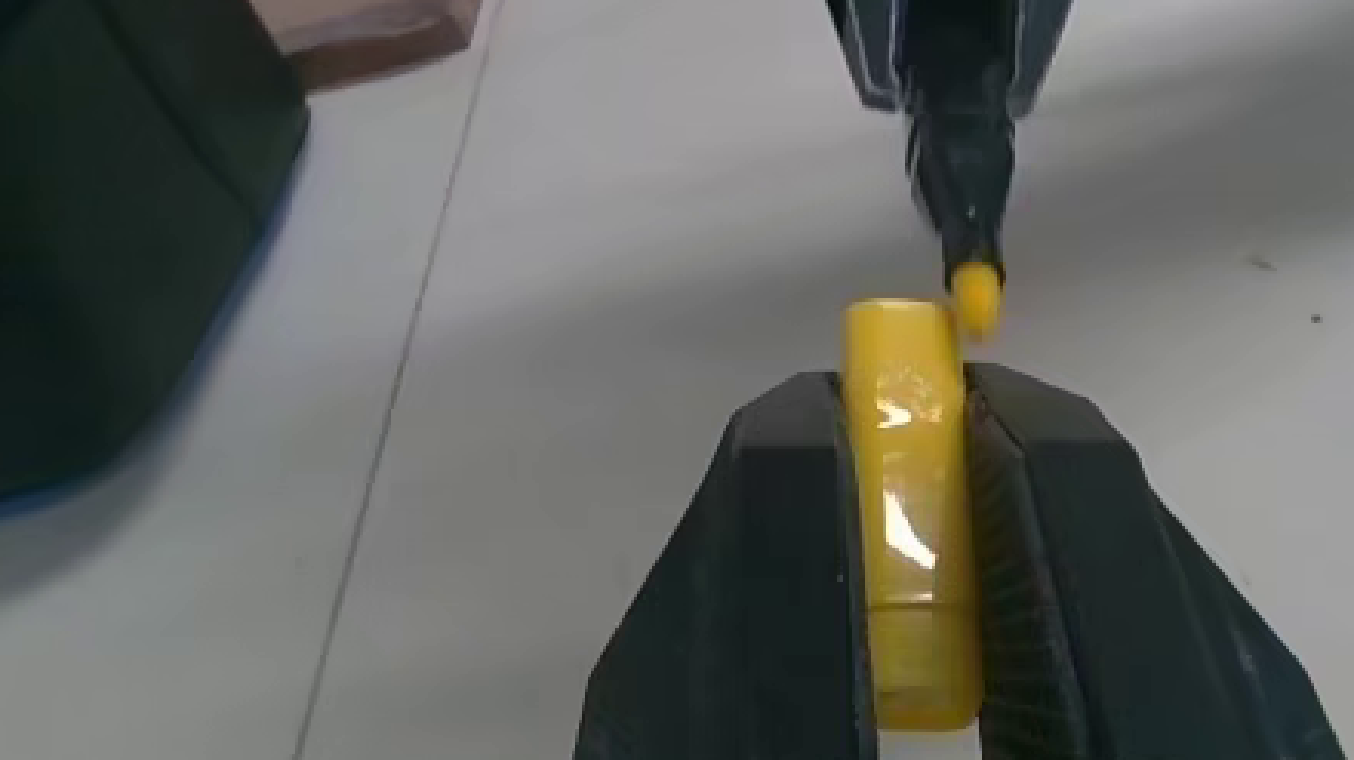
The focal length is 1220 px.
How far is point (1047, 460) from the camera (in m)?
0.08
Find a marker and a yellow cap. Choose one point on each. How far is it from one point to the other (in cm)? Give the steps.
Marker: at (970, 232), depth ≈ 10.5 cm
Yellow cap: at (909, 530), depth ≈ 8.7 cm
Gap across the image ≈ 2.4 cm
Depth gap = 10.5 − 8.7 = 1.8 cm
Total distance = √(gap across the image² + depth gap²) = √(2.4² + 1.8²) = 3.0 cm
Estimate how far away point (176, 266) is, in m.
0.33
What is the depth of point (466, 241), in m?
0.35
